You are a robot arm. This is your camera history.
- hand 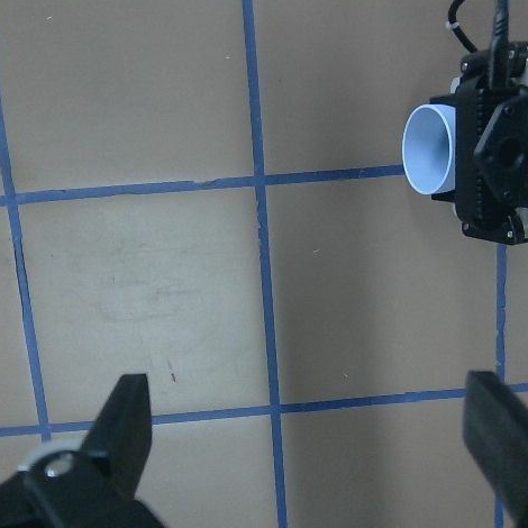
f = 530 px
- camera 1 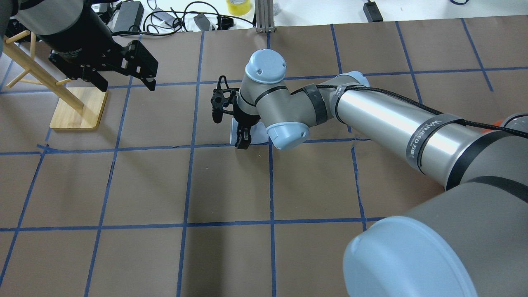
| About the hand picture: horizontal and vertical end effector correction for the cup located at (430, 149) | 12 centimetres right; 7 centimetres up |
